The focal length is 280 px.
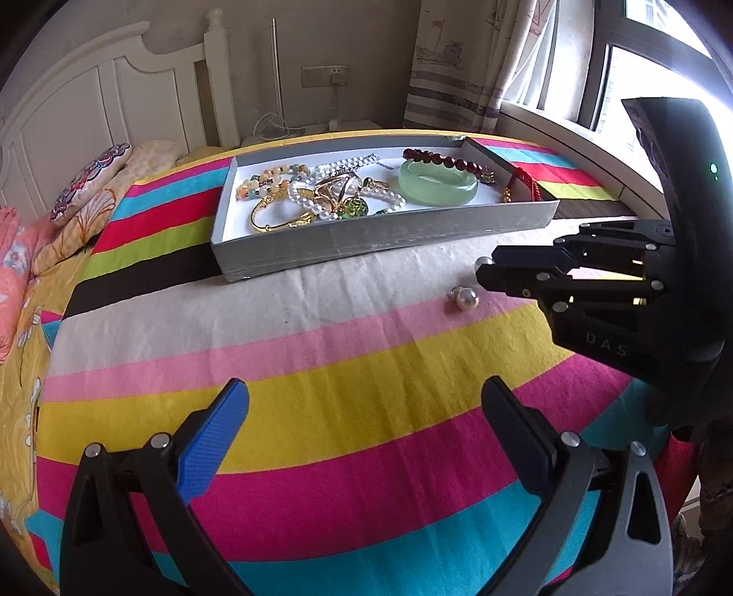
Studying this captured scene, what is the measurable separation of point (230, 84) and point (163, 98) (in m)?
0.27

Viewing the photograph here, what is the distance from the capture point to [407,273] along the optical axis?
184 mm

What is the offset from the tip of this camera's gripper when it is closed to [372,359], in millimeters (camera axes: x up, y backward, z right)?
(5, -12, 4)

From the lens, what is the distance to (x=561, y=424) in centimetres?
11.5

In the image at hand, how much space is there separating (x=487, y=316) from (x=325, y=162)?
239 mm

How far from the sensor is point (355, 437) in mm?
116

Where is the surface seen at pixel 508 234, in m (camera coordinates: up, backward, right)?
(0.059, -0.220, 0.126)

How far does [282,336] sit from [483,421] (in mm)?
114

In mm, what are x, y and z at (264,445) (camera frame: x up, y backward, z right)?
(-66, -111, -46)

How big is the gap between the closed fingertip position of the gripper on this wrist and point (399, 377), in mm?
19

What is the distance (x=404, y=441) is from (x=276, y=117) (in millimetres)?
1069

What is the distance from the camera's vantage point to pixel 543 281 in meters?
0.12

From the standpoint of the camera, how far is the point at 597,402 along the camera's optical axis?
0.12 meters

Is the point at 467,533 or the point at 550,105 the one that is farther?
the point at 550,105

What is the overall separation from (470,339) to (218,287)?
6.44 inches

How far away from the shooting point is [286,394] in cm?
12.9

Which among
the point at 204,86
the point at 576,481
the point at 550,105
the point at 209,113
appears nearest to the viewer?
the point at 576,481

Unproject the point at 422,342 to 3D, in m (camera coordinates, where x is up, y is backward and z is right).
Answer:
(-0.022, -0.150, 0.031)

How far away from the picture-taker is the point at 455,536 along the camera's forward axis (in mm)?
85

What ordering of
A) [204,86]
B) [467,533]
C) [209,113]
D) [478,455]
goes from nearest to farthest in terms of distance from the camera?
[467,533]
[478,455]
[204,86]
[209,113]

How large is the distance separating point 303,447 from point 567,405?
0.468ft

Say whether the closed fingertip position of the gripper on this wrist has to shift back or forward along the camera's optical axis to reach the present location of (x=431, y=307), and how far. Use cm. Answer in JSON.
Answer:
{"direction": "forward", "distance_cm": 3.5}

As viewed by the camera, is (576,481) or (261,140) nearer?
(576,481)

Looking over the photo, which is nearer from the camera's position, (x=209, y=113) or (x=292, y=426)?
(x=292, y=426)

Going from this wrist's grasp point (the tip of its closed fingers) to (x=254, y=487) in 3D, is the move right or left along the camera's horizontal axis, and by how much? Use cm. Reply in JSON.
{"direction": "left", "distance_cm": 4.8}

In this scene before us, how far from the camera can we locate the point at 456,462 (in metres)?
0.11

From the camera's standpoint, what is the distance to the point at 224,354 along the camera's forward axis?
141mm
